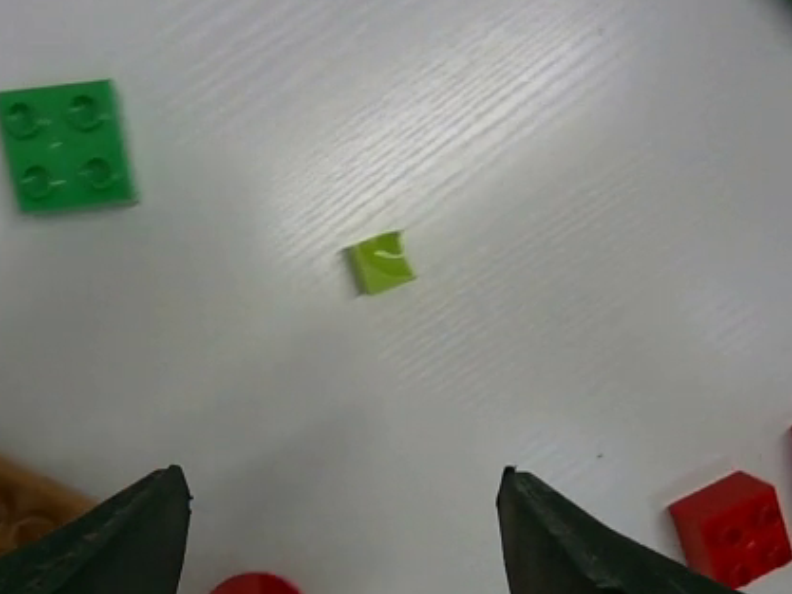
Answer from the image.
Q1. For alignment with the gripper, which side of the frame should the green brick at pixel 65,150 be shifted toward? Return JSON.
A1. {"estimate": "right"}

Q2. Which horizontal direction does the green brick at pixel 65,150 take toward the small yellow-green lego at pixel 380,268 in this image, right or left? Return JSON.
A2. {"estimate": "right"}

Q3. Down or up in the picture: which way must the green brick at pixel 65,150 go to end up at the small yellow-green lego at pixel 380,268? Return JSON.
A3. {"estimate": "down"}

